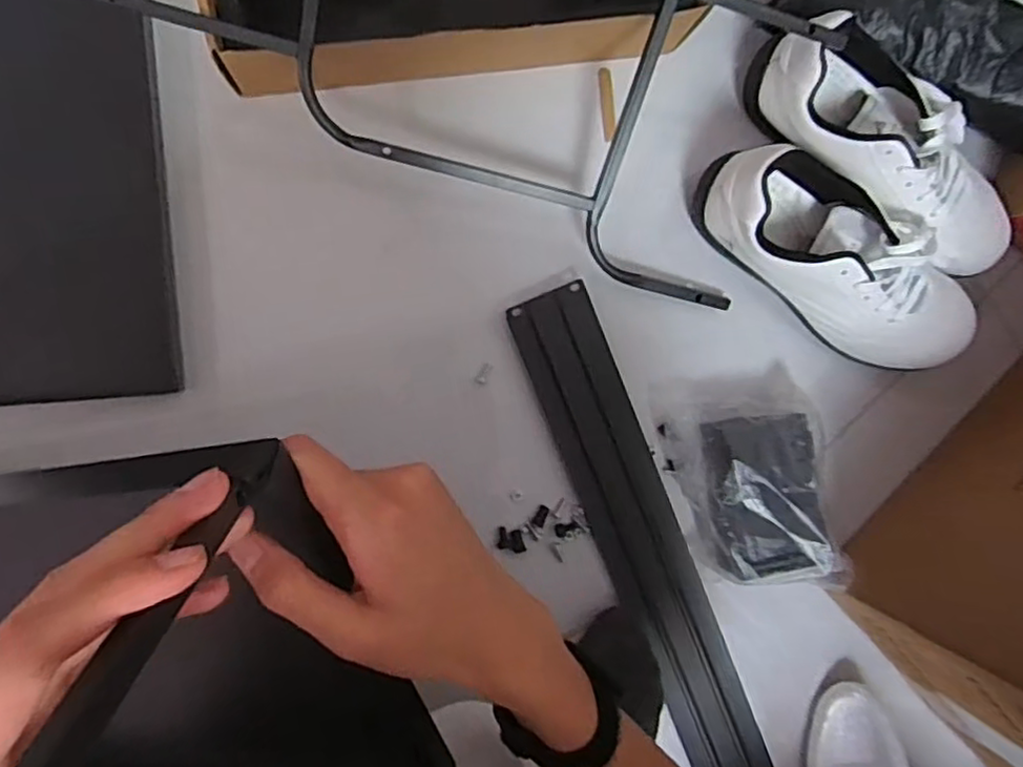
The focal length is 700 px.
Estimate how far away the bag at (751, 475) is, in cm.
57.7
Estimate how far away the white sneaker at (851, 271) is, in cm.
56.6
